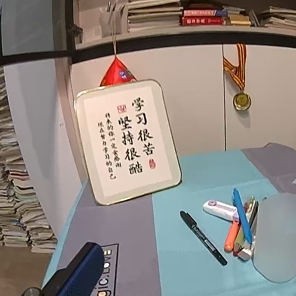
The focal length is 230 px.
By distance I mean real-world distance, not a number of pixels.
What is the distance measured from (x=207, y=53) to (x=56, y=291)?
2.450ft

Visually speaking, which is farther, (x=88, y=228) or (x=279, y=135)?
(x=279, y=135)

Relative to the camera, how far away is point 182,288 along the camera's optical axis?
9.77 inches

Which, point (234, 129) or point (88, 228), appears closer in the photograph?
point (88, 228)

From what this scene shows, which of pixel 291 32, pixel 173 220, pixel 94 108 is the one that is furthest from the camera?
pixel 291 32

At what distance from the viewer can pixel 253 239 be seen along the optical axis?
287 mm

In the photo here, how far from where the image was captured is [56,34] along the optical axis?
658mm

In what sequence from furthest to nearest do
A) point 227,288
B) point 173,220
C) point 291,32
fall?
1. point 291,32
2. point 173,220
3. point 227,288

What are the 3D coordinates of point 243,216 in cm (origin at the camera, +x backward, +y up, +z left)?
(-31.8, -10.3, -14.4)

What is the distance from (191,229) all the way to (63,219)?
70.9cm

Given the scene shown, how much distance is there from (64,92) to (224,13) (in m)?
0.586

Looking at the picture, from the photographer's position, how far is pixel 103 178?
0.461 m

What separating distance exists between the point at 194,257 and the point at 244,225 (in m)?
0.087

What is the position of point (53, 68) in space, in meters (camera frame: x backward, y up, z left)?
(-0.682, 0.259, 0.316)

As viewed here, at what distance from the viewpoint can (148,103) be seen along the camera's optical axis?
19.43 inches

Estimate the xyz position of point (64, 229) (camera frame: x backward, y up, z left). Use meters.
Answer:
(-0.403, -0.145, 0.165)

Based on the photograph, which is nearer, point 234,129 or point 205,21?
point 205,21

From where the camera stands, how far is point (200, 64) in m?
0.704

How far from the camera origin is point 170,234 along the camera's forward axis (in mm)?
351

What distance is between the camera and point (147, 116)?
490mm

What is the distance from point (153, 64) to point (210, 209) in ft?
1.692

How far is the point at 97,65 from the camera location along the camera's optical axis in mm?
726

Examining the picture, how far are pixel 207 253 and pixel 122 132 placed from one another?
29.0 cm
